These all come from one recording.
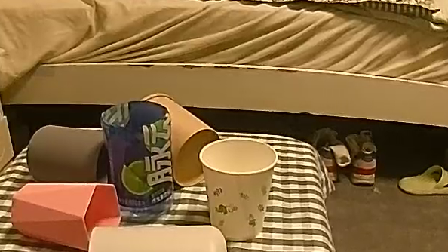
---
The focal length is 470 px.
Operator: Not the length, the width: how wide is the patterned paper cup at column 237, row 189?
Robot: 5.8 centimetres
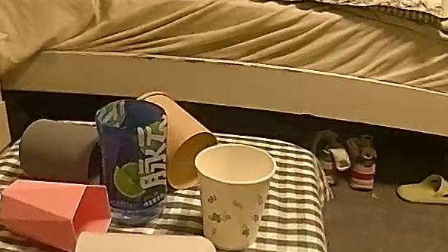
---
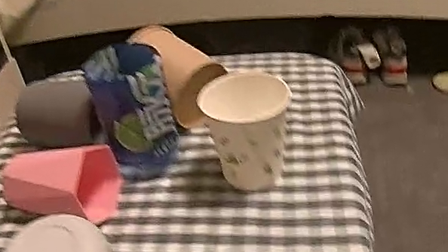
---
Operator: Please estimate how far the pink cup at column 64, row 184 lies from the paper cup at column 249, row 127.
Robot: 14.9 centimetres
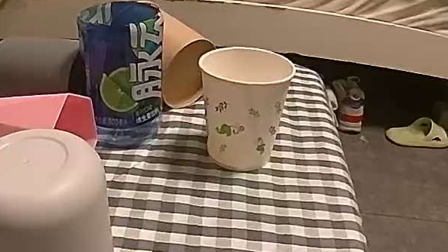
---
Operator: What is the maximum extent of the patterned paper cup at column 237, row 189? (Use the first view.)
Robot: 10.1 centimetres
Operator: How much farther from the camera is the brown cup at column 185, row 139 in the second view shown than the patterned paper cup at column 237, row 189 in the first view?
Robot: 6.2 centimetres
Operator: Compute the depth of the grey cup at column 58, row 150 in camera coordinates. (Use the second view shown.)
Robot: 47.2 centimetres
